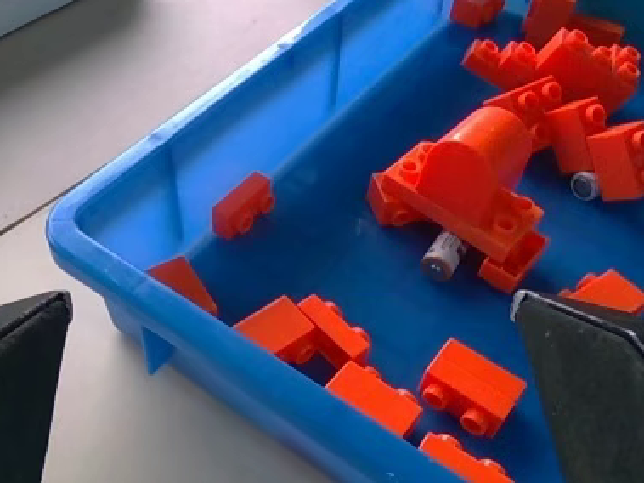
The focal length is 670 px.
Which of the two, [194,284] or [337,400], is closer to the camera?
[337,400]

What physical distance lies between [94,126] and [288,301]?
0.509 feet

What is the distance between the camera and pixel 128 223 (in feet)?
0.77

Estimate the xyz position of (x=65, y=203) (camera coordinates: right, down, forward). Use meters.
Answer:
(-0.082, -0.012, 0.208)

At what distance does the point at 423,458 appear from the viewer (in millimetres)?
162

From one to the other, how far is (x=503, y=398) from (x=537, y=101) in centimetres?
15.2

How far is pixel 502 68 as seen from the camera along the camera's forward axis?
1.141 feet

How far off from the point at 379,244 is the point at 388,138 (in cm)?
7.0

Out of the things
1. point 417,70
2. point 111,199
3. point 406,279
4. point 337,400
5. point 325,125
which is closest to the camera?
point 337,400

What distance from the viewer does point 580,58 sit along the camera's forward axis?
1.110ft

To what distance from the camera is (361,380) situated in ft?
0.73

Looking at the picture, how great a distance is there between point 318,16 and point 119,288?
162 millimetres

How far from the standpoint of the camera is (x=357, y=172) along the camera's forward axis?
31.6 cm

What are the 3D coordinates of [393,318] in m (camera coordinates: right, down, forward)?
(0.027, 0.030, 0.262)

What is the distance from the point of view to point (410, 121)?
13.64 inches

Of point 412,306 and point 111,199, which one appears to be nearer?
point 111,199

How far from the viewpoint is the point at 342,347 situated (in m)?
0.23

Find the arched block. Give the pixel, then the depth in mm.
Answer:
[471, 174], 258 mm
